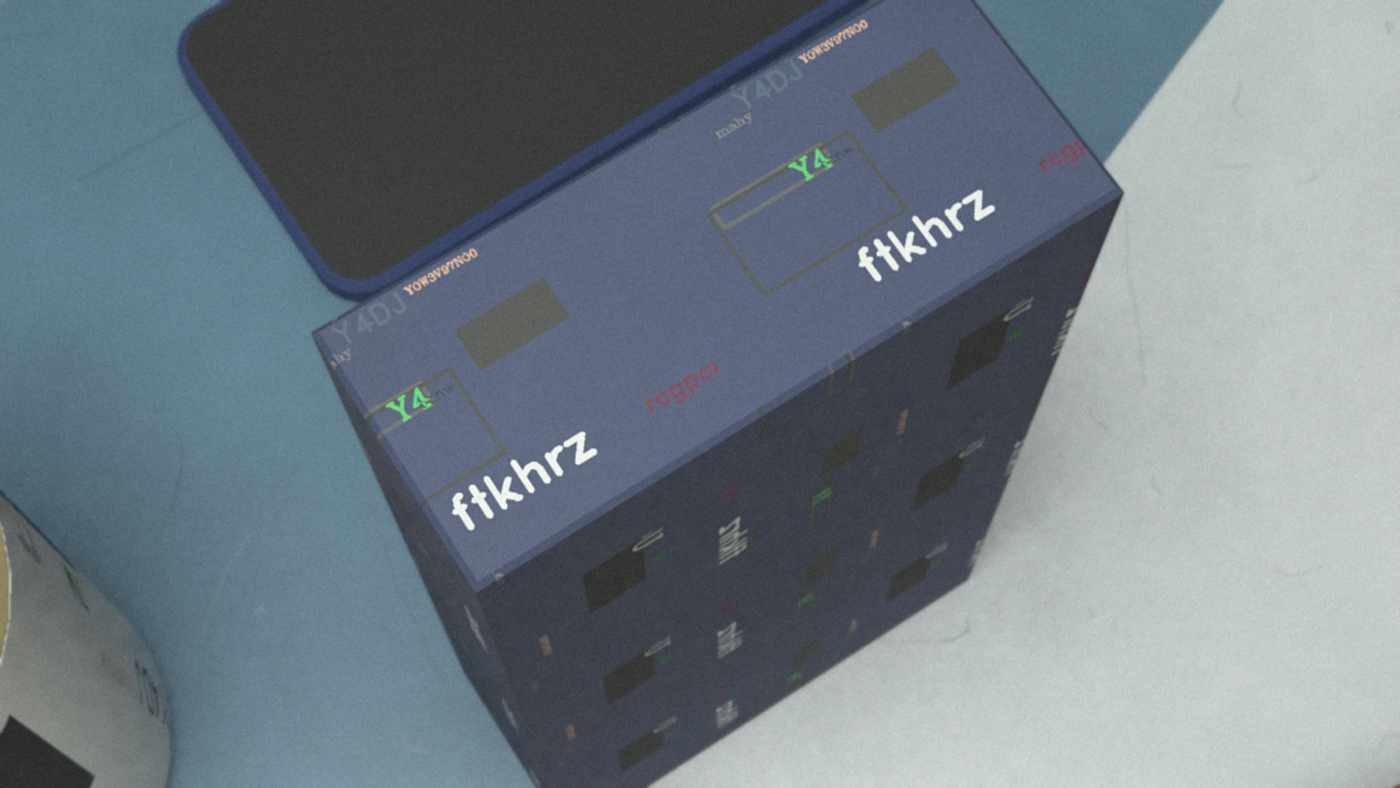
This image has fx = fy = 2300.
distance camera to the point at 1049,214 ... 26.3 centimetres
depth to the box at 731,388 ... 25.6 centimetres
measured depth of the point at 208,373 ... 44.1 centimetres
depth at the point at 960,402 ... 30.5 centimetres
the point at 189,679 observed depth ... 42.1 centimetres
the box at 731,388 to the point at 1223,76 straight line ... 23.8 centimetres
